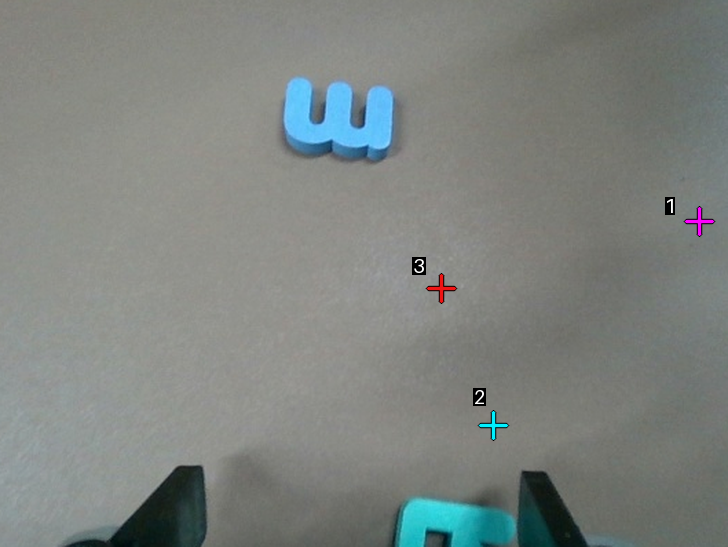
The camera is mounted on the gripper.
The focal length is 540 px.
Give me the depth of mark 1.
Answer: ~188 millimeters
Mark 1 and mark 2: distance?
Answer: ~109 millimeters
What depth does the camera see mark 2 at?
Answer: ~165 millimeters
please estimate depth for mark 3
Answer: ~176 millimeters
